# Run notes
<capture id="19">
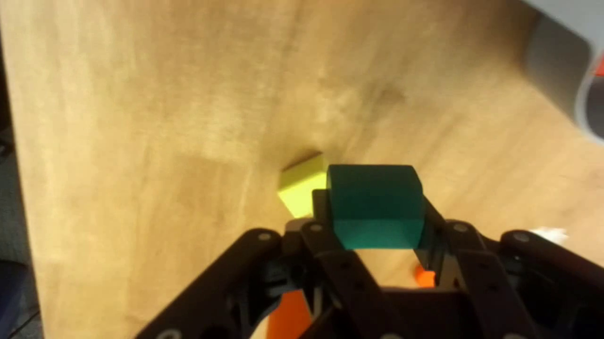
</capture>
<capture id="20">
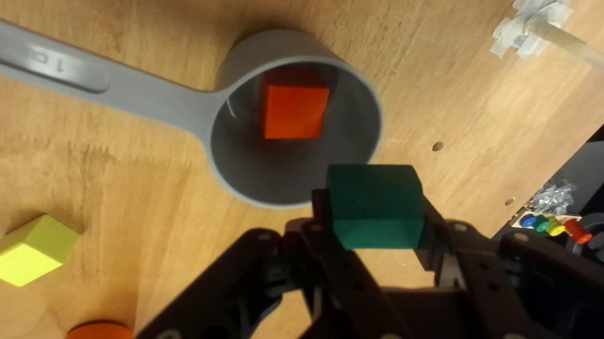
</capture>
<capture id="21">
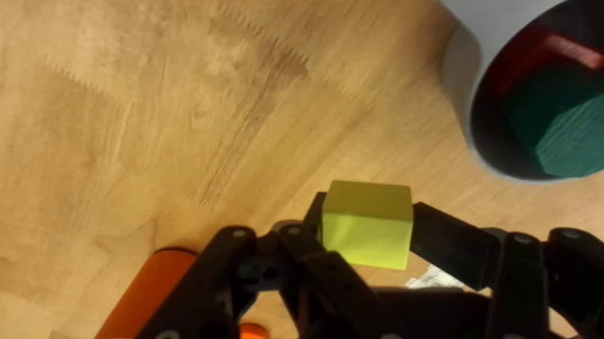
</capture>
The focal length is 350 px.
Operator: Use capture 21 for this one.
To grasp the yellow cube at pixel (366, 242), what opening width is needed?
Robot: 0.035 meters
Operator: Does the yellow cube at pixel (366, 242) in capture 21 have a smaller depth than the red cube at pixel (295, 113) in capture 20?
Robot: yes
